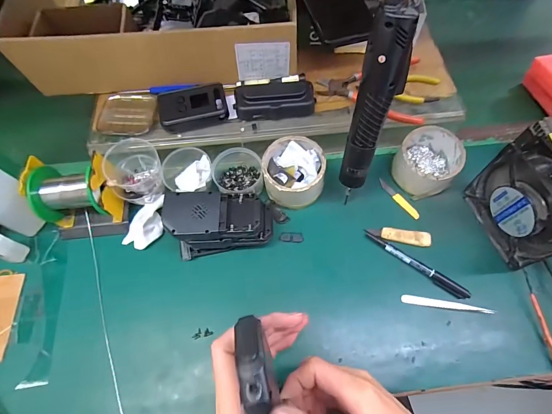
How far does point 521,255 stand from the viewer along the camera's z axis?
375mm

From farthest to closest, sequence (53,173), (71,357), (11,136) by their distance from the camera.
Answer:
(11,136)
(53,173)
(71,357)

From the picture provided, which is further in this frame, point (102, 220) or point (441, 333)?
point (102, 220)

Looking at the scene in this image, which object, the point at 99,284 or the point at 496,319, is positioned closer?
the point at 496,319

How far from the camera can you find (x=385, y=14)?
0.274 meters

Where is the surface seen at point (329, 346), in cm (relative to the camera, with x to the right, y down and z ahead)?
(6.3, 16.1, 37.7)

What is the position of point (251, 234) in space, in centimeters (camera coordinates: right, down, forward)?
(-2.8, 3.3, 39.3)

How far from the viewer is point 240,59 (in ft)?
1.426

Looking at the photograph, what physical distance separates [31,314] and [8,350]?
0.041m

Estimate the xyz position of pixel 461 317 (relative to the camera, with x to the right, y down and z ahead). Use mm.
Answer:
(219, 130, 374)

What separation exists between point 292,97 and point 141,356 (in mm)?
364

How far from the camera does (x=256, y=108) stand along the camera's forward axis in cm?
43.6

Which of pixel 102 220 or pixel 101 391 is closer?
pixel 101 391

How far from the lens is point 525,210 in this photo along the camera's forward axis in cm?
34.5

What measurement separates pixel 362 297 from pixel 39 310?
0.391 m

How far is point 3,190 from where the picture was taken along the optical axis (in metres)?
0.395

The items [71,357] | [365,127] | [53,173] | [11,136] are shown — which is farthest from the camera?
[11,136]

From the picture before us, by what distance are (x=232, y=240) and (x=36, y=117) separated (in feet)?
1.470

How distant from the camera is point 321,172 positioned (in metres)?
0.406

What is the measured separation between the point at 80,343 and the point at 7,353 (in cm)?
8.0

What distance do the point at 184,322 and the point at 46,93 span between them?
369 millimetres

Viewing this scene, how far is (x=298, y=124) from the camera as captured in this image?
0.452 m

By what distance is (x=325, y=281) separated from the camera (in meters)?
0.412
